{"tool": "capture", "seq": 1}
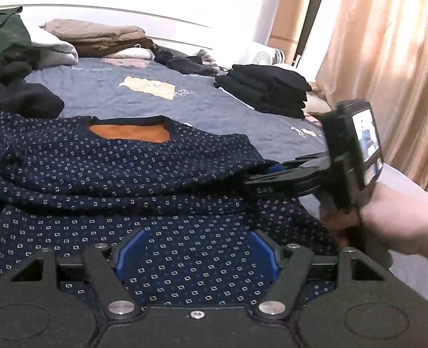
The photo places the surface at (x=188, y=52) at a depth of 1708 mm.
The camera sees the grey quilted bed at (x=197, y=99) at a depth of 808 mm.
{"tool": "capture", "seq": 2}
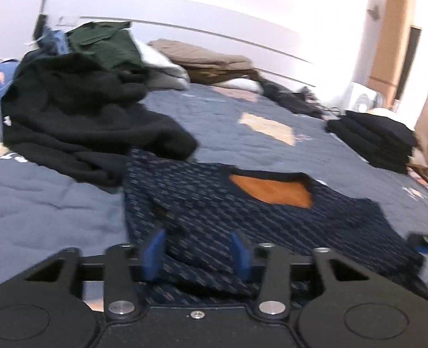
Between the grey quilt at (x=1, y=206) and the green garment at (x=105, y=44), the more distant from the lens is the green garment.
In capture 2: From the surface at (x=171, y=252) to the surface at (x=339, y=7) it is 2138 mm.
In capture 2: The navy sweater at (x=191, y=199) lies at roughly 305 mm from the camera.
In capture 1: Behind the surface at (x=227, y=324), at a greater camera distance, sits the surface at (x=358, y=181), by 149 mm.
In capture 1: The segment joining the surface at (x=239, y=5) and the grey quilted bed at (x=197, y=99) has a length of 1500 mm.
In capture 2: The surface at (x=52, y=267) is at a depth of 73 mm.
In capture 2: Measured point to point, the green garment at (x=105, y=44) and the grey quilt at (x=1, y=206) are 654 mm apart.
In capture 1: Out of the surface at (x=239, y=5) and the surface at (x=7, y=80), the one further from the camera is the surface at (x=239, y=5).
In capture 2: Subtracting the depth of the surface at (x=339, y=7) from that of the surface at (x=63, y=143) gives -1167 mm.
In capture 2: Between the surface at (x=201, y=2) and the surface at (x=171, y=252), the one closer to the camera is the surface at (x=171, y=252).
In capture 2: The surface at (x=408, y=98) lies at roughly 1476 mm from the camera.
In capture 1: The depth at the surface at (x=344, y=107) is 194 mm.
